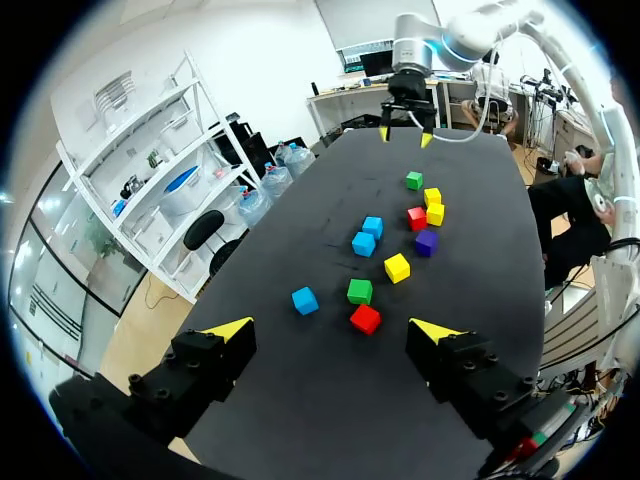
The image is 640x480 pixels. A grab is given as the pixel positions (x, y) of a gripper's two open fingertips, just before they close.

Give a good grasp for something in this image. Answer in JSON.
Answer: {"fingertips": [[383, 279], [411, 265]]}

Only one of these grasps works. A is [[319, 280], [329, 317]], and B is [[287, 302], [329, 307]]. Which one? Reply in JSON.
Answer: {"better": "B", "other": "slips"}

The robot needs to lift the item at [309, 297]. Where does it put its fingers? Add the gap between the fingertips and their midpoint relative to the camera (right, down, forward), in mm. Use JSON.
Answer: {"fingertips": [[294, 310], [321, 296]], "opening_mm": 53, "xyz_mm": [-37, 98, 342]}

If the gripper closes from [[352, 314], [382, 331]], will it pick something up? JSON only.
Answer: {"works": true}

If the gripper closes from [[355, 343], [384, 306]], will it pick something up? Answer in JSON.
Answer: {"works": true}

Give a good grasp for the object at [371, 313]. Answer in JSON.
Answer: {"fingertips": [[354, 340], [380, 306]]}

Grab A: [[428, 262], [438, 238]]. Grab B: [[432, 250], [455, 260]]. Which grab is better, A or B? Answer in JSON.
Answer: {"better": "A", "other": "finger_hits_object"}

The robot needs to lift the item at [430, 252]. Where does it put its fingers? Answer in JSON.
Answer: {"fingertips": [[413, 241], [440, 252]]}

